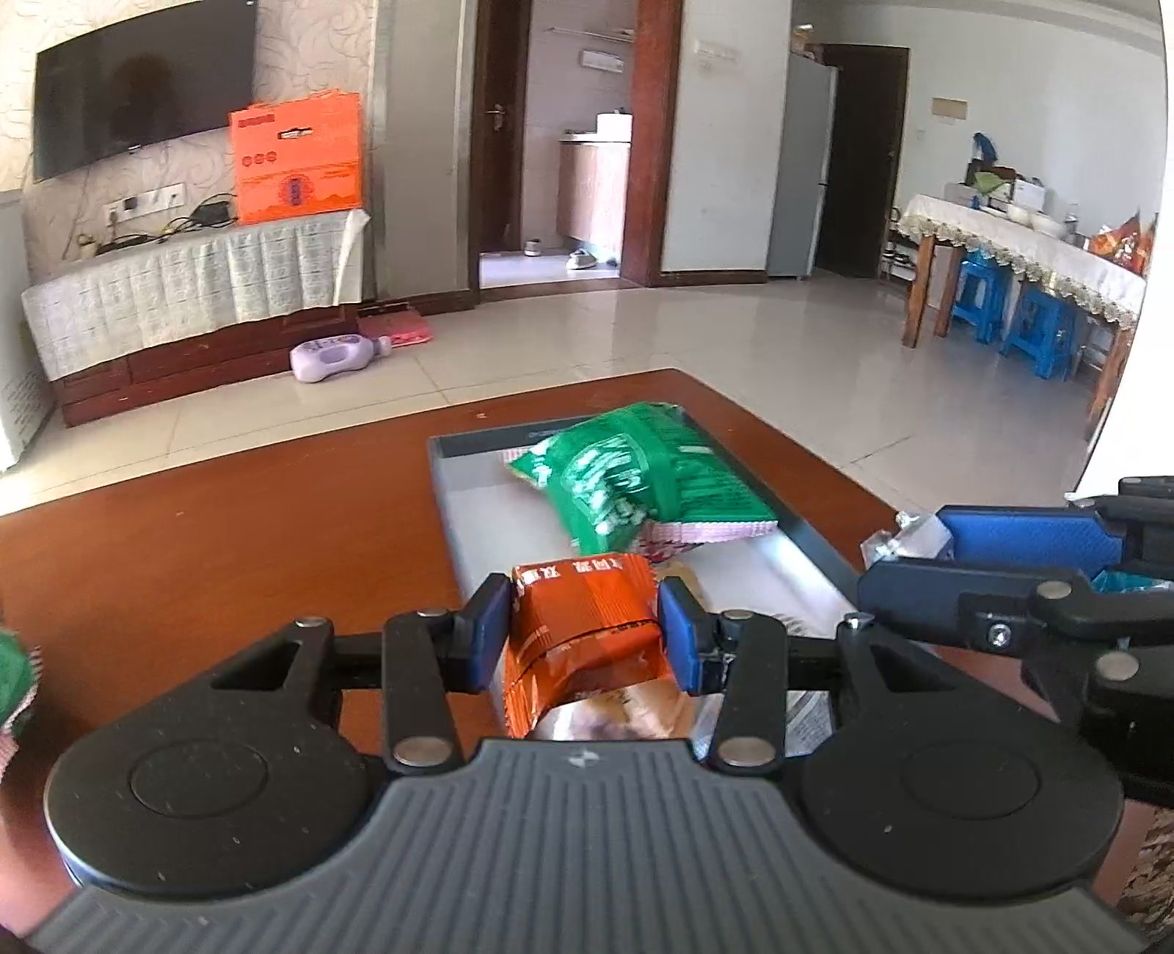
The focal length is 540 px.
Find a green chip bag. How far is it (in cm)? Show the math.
Position in the image: (629, 478)
Edges: (577, 548), (706, 443)
Size in the image = sqrt((706 - 577)^2 + (548 - 443)^2) = 166 px
True size ≈ 8.1 cm
Depth = focal length * true size / size in the image = 540 * 8.1 / 166 = 26.3 cm
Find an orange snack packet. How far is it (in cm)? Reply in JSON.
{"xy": [585, 634], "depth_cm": 11.6}
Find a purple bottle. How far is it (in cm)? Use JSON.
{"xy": [320, 359], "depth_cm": 151.8}
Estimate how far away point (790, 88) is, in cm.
241.8
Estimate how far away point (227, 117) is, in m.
1.324
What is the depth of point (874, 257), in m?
3.587
